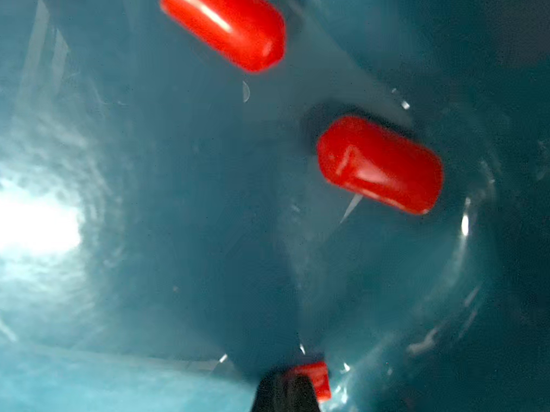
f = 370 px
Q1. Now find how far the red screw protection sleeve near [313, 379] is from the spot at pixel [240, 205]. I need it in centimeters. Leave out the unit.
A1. 5.1

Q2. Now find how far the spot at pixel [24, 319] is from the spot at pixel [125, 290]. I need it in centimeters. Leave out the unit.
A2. 2.0

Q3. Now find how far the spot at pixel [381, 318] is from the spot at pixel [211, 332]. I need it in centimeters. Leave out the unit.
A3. 4.3

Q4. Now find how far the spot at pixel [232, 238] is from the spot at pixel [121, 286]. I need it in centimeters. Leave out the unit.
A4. 2.4

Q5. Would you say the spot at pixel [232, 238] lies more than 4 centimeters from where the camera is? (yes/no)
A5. yes

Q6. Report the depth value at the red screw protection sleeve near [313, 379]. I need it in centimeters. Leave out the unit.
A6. 9.6

